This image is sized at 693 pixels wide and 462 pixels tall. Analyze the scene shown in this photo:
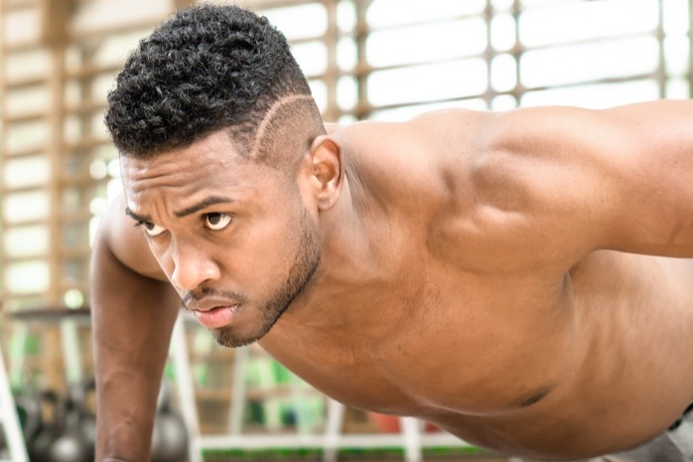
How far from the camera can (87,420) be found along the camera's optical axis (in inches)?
186

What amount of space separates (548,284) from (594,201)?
0.47 feet

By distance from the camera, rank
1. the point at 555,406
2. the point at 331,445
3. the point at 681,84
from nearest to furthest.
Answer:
the point at 555,406 < the point at 331,445 < the point at 681,84

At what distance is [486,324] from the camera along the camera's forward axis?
1.51m

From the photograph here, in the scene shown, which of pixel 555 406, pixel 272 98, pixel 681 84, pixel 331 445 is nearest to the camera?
pixel 272 98

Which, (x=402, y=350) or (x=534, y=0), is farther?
(x=534, y=0)

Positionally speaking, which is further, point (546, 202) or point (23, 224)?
point (23, 224)

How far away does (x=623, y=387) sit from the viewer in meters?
1.71

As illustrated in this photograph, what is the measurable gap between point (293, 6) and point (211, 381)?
73.9 inches

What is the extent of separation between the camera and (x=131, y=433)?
69.6 inches

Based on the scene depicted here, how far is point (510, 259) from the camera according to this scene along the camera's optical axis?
1.44 meters

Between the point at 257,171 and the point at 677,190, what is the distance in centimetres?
37

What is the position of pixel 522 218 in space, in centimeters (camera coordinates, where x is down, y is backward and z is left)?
(-1, -140, -16)

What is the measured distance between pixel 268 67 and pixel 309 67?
20.0 ft

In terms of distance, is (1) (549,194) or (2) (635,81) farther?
(2) (635,81)

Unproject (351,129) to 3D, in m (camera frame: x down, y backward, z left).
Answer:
(-0.10, -1.56, -0.01)

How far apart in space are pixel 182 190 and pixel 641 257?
638 mm

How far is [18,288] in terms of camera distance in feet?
26.2

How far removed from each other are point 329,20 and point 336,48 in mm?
139

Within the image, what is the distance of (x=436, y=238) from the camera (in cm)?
146

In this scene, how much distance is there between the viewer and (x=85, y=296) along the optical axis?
7.76 m

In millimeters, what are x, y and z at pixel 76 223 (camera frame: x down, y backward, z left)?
(-41, -7795, 1384)

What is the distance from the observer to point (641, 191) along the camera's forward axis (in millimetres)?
1361
